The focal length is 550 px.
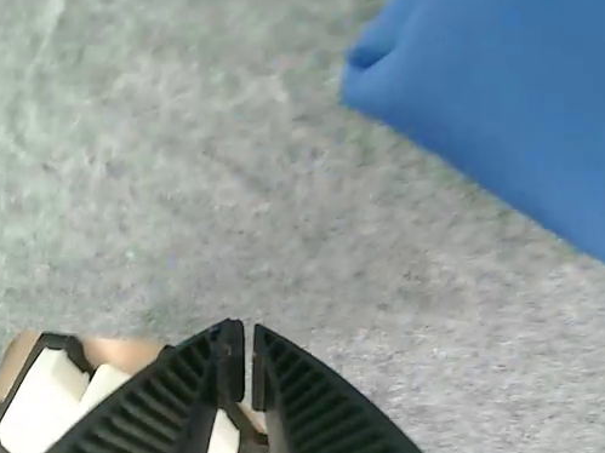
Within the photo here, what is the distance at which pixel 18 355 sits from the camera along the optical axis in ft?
0.796

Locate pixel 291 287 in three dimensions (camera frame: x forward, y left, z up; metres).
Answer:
(0.214, 0.004, -0.024)

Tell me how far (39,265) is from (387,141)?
14.4cm

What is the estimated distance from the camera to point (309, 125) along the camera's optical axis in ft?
0.599

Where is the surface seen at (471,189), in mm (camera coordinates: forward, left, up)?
(191, -58, 13)

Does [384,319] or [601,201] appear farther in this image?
[384,319]

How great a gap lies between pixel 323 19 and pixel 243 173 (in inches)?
2.24

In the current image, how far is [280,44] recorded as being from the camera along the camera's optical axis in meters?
0.171

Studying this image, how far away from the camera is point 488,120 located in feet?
0.450

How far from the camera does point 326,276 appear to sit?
0.211 meters

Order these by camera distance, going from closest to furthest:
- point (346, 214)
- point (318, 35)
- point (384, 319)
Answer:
point (318, 35), point (346, 214), point (384, 319)

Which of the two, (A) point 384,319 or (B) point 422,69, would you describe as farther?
(A) point 384,319

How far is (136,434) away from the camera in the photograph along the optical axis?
0.090 meters

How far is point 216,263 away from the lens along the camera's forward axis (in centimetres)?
21.1

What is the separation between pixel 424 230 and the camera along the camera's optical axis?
19.9 centimetres

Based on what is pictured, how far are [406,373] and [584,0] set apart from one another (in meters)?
0.157

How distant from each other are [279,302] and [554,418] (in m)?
0.133

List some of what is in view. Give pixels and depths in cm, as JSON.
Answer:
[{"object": "blue shirt", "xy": [528, 91], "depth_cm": 13.3}]
